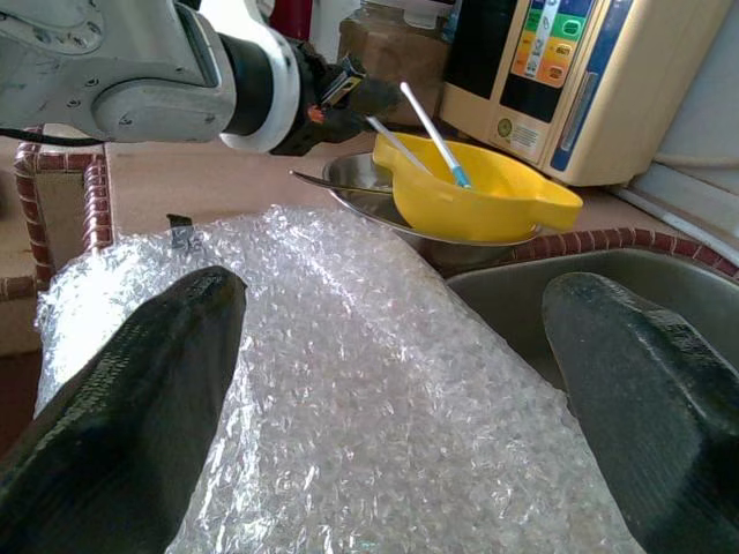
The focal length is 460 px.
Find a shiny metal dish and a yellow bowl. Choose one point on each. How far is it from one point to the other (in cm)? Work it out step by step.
Shiny metal dish: pixel (453, 256), depth ≈ 31.4 cm
Yellow bowl: pixel (512, 199), depth ≈ 27.6 cm
Gap across the image ≈ 4.4 cm
Depth gap = 31.4 - 27.6 = 3.8 cm
Distance = √(gap across the image² + depth gap²) = √(4.4² + 3.8²) = 5.8 cm
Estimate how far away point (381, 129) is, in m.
0.324
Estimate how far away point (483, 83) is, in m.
0.511
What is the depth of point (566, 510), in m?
0.146
